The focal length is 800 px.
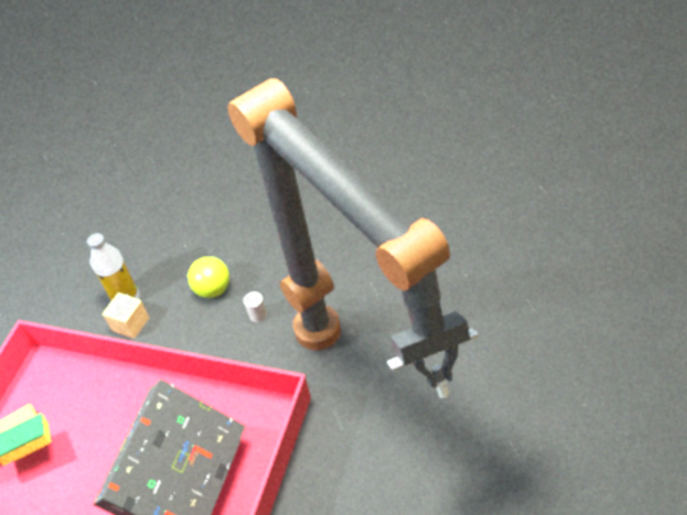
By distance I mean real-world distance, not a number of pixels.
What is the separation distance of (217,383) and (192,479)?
0.24 metres

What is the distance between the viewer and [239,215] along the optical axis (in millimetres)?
1775

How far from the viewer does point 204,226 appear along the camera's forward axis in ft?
5.80

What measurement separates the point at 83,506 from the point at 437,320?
71.9 centimetres

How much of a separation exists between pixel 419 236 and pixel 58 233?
106.7cm

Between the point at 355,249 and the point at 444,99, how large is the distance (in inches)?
19.73

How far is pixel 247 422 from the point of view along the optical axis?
142.3cm

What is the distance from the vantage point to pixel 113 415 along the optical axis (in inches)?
57.72

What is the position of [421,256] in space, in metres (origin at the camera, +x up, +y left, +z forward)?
(0.001, -0.100, 1.039)

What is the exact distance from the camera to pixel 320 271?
1412 mm

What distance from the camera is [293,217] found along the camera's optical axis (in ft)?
4.17

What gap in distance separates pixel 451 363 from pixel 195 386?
55.9cm

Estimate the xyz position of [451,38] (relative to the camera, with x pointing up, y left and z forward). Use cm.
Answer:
(55.9, -27.6, 210.3)

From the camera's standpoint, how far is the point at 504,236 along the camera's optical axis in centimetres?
164.3

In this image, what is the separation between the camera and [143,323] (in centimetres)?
160.2

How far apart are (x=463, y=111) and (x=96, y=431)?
1.09 meters

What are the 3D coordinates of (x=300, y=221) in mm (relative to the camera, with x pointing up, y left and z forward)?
(57, 68, 1290)

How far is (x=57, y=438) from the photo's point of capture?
1.45m
